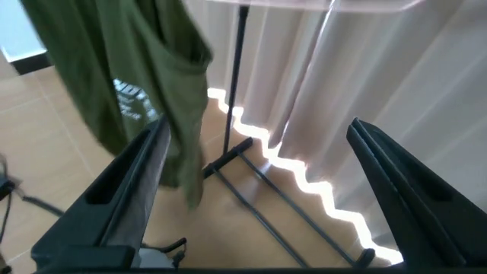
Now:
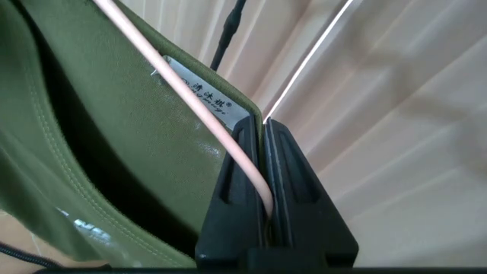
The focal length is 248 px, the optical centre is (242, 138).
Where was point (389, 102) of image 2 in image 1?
[430, 29]
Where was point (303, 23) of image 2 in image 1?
out of view
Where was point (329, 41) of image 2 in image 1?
out of view
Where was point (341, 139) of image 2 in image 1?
[385, 86]
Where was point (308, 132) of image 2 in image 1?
[349, 88]
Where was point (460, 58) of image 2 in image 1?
out of view
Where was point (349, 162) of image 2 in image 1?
[399, 109]
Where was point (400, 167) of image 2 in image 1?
[460, 99]
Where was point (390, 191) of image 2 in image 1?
[454, 130]
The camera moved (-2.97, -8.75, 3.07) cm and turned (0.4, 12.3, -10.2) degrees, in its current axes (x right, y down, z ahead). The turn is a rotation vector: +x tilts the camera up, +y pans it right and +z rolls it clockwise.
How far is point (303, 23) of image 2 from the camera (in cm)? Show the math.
In image 1: out of view, so can't triangulate
Depth by eye ~ 65.4 cm
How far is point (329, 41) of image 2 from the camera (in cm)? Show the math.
In image 1: out of view, so can't triangulate
Depth by eye ~ 63.6 cm
